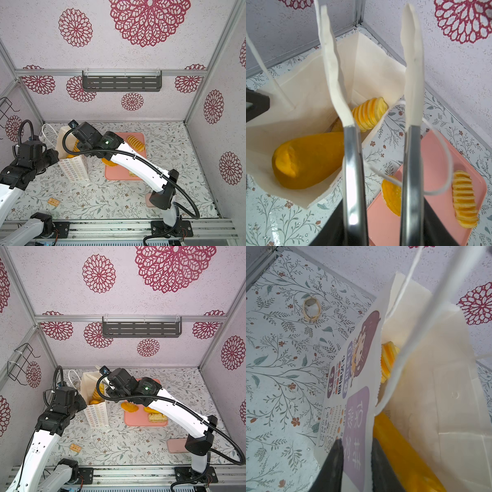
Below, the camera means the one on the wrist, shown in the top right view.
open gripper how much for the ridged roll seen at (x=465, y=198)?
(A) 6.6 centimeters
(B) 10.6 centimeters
A
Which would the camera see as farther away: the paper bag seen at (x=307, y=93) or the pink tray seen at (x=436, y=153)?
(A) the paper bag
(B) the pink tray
B
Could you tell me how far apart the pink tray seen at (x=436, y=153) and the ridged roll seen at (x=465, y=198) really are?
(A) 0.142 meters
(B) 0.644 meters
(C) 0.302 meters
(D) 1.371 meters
A
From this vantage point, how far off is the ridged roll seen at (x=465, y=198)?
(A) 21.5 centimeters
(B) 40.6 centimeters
B
